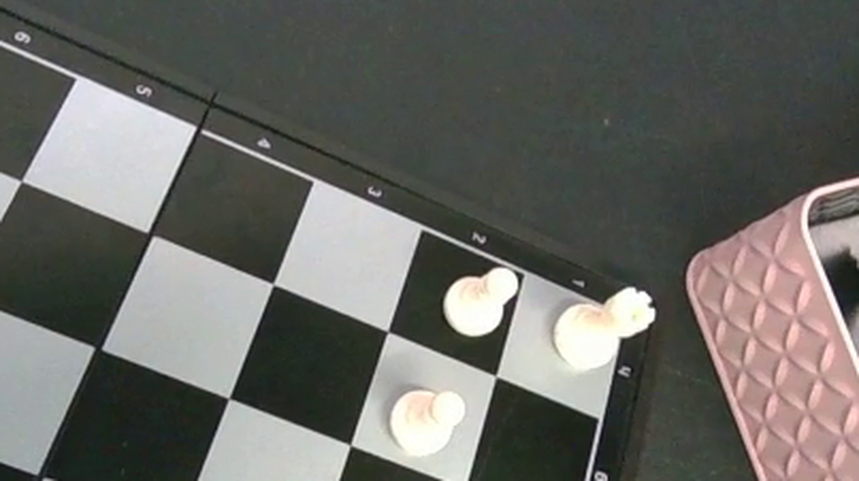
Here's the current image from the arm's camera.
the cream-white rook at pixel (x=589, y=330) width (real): 14 mm
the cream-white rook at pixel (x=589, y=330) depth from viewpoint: 221 mm
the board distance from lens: 191 mm
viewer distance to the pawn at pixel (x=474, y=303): 214 mm
